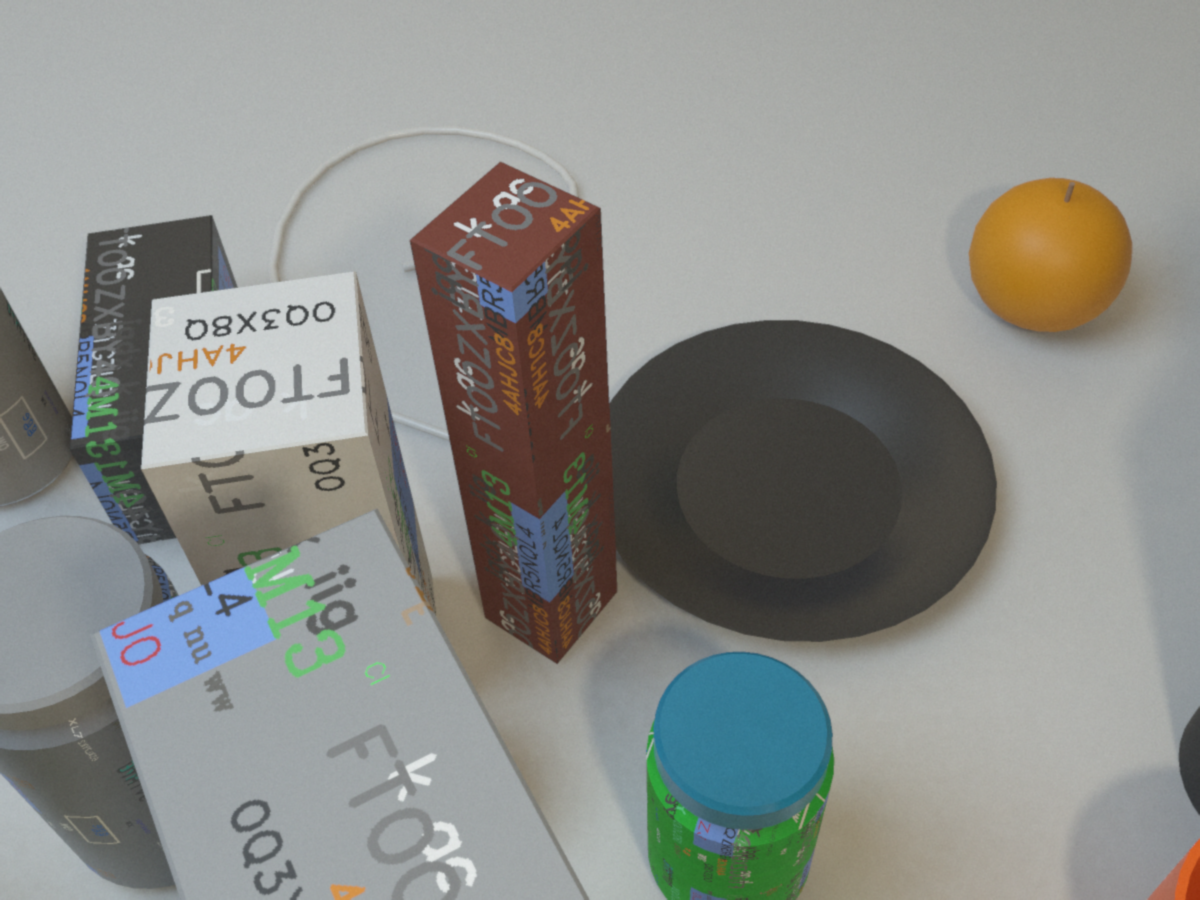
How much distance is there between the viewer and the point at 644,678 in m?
0.538

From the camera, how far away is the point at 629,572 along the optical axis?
1.871 ft

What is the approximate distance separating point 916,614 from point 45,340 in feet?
1.485

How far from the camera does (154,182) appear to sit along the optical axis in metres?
0.743

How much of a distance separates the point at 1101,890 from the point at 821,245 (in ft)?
1.153

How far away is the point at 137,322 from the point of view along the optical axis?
0.573 meters

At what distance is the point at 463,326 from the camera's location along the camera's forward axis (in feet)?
1.316

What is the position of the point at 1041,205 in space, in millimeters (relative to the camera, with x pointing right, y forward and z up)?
(205, 607, 114)

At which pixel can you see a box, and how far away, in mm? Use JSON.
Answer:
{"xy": [526, 398], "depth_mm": 409}

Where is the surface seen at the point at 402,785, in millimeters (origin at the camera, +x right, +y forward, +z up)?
(-29, 194, -50)

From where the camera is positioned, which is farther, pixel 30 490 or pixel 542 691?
pixel 30 490

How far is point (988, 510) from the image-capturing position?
563mm

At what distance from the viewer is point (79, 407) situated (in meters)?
0.543

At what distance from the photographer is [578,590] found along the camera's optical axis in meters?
0.524

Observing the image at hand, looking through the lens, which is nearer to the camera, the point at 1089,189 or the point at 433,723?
the point at 433,723

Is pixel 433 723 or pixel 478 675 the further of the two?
pixel 478 675

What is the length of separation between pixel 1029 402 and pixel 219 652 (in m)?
0.494

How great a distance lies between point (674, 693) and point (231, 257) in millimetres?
405
